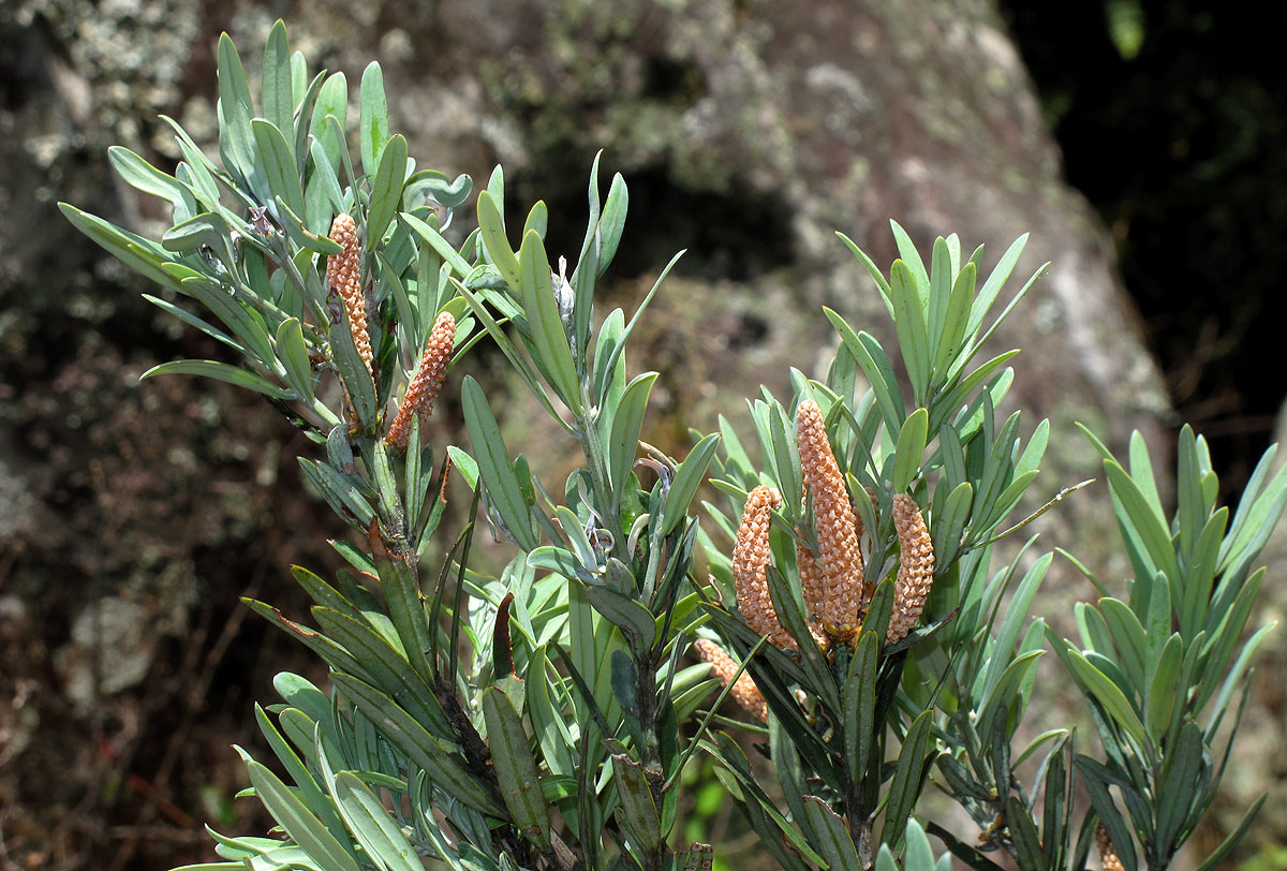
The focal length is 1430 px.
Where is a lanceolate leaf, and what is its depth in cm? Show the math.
Location: (417, 743)
Edge pixels: (337, 672), (502, 817)
Size in the image = sqrt((502 - 337)**2 + (817 - 672)**2) = 220 px
Real size ~ 3.7 cm
Distance = focal length * real size / size in the image = 1430 * 3.7 / 220 = 24.1 cm
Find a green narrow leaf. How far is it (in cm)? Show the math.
Location: (546, 321)
Edge pixels: (478, 197), (574, 413)
Size in the image = sqrt((574 - 478)**2 + (413 - 197)**2) = 236 px
Real size ~ 3.8 cm
Distance = focal length * real size / size in the image = 1430 * 3.8 / 236 = 23.0 cm
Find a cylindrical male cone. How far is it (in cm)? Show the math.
Location: (831, 525)
Edge pixels: (809, 399), (849, 636)
Size in the image = sqrt((849 - 809)**2 + (636 - 399)**2) = 240 px
Real size ~ 4.0 cm
Distance = focal length * real size / size in the image = 1430 * 4.0 / 240 = 23.8 cm
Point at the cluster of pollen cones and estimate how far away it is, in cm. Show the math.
Location: (824, 565)
Edge pixels: (762, 717), (822, 411)
Size in the image = sqrt((822 - 762)**2 + (717 - 411)**2) = 312 px
Real size ~ 5.3 cm
Distance = focal length * real size / size in the image = 1430 * 5.3 / 312 = 24.3 cm
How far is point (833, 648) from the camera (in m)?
0.252
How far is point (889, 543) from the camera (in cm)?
24.9
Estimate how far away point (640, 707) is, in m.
0.243
